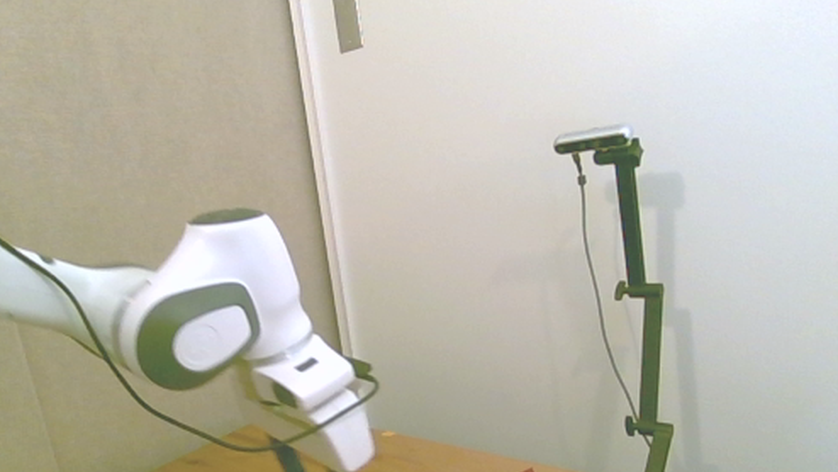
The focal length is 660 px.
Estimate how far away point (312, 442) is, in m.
0.648
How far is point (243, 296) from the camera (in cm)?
56.4
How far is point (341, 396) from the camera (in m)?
0.619
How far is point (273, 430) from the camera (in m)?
0.709
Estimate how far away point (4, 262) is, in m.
0.538
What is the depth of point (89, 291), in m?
0.598
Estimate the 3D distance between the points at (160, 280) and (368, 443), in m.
0.242
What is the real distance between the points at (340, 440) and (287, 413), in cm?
8.3
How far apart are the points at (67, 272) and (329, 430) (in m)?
0.271
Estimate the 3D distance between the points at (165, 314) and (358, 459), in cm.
22.5
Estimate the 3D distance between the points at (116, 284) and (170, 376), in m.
0.107
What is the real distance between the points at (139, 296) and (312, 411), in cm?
18.0
